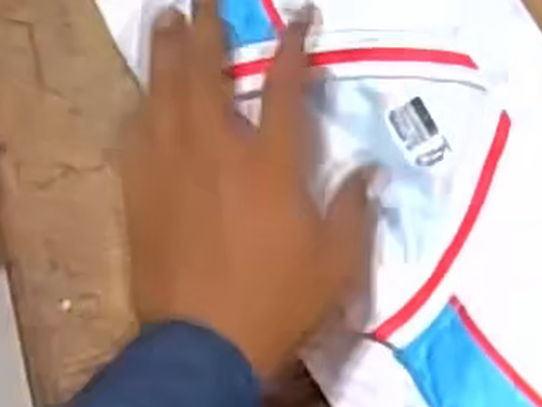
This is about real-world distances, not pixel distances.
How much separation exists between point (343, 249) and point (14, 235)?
19.5 centimetres

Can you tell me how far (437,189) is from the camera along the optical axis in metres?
0.533

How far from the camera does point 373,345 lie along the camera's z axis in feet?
1.730

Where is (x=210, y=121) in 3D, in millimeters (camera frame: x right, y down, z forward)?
(-25, -35, 454)

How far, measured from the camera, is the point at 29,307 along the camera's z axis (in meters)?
0.568

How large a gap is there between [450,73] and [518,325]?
13.4 centimetres

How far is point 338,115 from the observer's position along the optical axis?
548mm

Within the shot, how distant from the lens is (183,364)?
0.399 metres

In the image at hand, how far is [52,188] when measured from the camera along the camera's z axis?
0.569 meters

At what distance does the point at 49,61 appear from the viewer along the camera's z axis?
0.579 m

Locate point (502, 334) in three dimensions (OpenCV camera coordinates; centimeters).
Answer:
(11.4, 6.5, 51.3)

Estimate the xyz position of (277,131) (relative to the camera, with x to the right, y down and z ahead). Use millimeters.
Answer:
(3, -31, 456)

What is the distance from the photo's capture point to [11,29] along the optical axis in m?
0.581

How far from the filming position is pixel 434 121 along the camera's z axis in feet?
1.758
